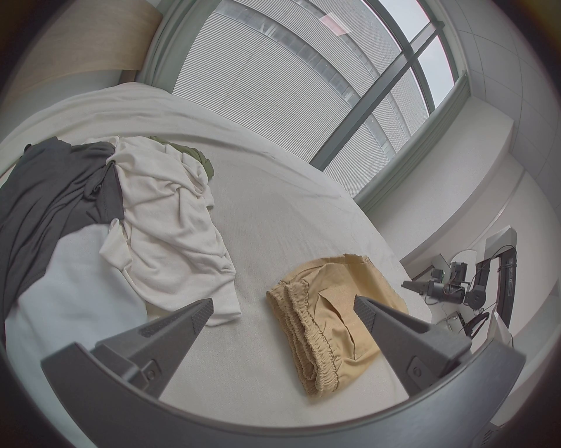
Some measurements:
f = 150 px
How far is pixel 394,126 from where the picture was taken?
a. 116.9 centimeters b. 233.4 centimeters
a
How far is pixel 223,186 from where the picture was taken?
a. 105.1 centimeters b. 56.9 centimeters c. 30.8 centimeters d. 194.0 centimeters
c
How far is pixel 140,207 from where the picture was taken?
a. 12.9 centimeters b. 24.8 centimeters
a
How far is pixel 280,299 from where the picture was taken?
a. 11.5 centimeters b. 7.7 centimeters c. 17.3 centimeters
c
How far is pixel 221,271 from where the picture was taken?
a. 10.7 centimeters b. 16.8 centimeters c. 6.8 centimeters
b
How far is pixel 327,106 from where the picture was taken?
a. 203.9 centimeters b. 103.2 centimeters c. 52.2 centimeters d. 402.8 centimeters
b
